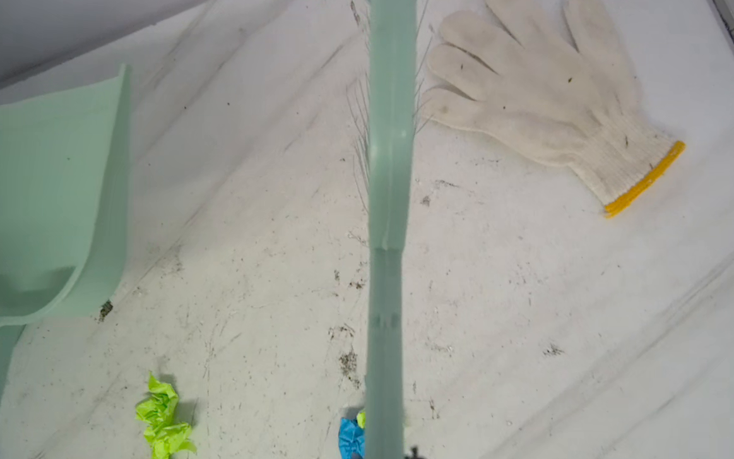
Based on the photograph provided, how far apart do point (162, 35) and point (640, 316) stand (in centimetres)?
51.8

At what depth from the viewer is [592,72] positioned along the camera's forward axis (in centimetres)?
33.8

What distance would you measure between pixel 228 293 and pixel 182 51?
25.1 centimetres

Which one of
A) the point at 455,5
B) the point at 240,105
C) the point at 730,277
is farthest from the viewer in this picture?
the point at 240,105

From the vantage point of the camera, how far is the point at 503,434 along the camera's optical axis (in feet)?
0.99

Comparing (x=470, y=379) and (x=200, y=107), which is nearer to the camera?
(x=470, y=379)

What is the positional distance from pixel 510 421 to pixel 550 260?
11.6cm

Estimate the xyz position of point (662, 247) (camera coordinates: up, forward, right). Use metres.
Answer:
(-0.012, 0.305, 0.217)

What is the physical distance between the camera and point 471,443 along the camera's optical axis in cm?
30.7

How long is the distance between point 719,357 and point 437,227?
211 mm

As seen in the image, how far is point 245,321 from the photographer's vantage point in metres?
0.37

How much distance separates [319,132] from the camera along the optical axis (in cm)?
39.7

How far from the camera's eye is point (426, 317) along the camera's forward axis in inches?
13.20

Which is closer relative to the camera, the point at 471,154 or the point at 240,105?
the point at 471,154

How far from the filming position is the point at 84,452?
38.2 centimetres

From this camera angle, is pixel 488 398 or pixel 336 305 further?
pixel 336 305

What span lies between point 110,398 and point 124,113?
264 millimetres

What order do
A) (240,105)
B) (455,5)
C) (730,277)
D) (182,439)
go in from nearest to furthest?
(730,277) < (182,439) < (455,5) < (240,105)

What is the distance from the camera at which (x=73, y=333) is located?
414 mm

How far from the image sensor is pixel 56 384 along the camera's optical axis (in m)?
0.41

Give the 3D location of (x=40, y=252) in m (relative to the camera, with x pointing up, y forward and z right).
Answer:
(-0.013, 0.256, -0.191)

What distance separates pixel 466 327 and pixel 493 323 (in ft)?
0.07

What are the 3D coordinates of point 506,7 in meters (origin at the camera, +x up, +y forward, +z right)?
(0.181, 0.372, 0.123)
